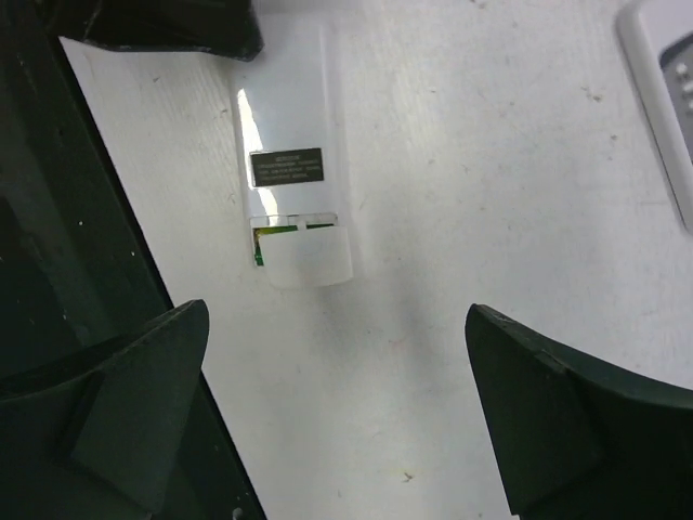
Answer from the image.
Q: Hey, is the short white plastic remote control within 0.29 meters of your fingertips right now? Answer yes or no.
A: yes
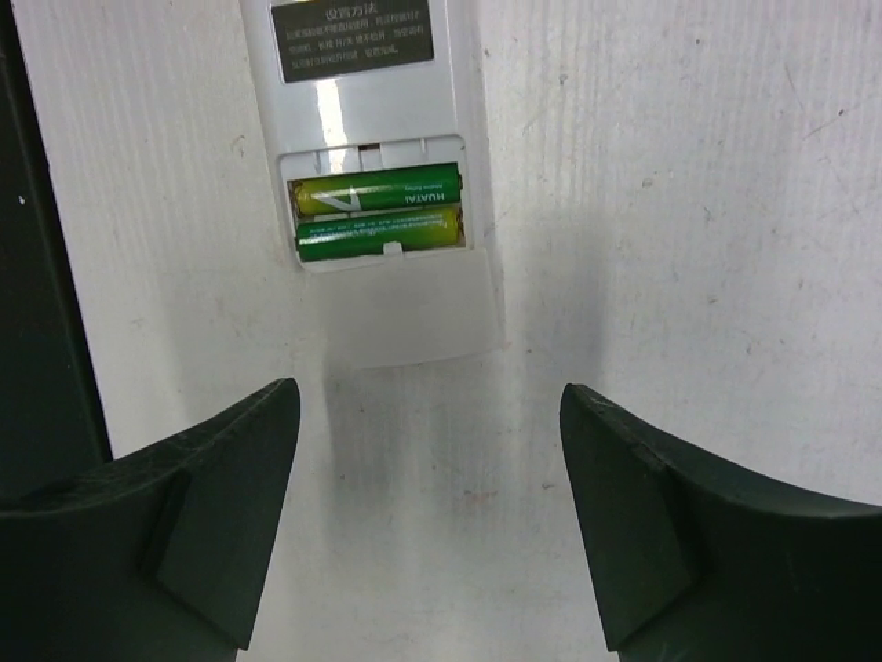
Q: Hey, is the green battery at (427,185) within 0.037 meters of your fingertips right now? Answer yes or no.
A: no
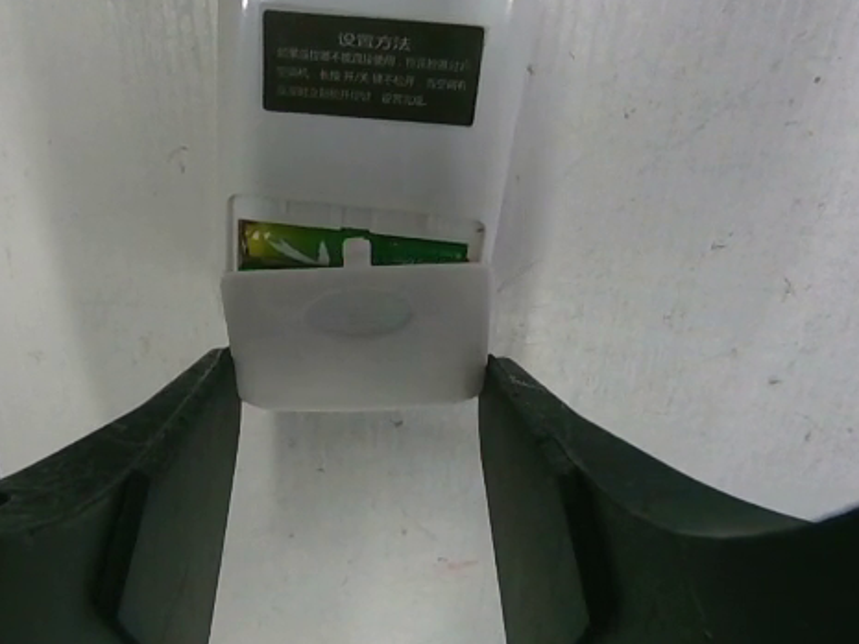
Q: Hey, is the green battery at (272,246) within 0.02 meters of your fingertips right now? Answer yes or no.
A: no
